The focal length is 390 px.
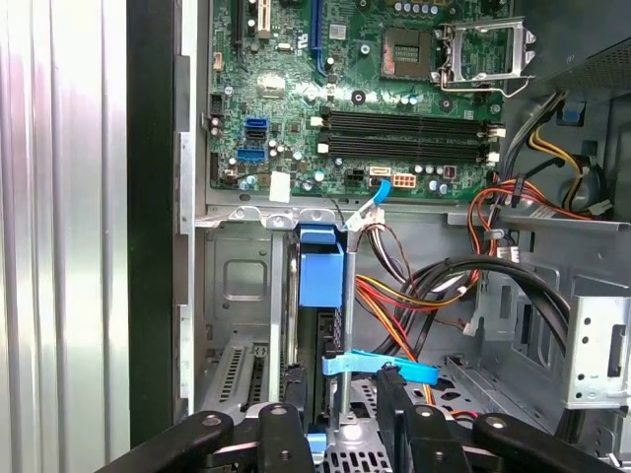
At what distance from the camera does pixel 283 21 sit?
319 millimetres

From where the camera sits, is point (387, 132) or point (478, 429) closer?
point (478, 429)

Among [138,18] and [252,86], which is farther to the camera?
[252,86]

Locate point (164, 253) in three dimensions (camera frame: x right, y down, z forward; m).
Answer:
(-0.066, 0.005, 0.170)

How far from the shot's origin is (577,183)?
0.31 metres

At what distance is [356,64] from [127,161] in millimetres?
230

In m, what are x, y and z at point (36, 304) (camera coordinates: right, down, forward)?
(-0.247, 0.056, 0.342)

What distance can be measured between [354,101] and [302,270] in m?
0.19

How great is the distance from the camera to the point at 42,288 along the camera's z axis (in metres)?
0.34

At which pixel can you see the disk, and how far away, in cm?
(320,271), 19.4 cm

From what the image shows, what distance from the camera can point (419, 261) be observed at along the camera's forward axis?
0.36 metres

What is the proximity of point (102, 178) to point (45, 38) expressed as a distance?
0.396 ft

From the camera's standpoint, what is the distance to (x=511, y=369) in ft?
1.05

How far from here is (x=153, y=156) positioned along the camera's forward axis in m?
0.17

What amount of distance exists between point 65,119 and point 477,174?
0.36m

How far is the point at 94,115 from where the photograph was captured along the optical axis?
0.33 m

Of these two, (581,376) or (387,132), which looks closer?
(581,376)

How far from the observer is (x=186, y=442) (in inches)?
3.66
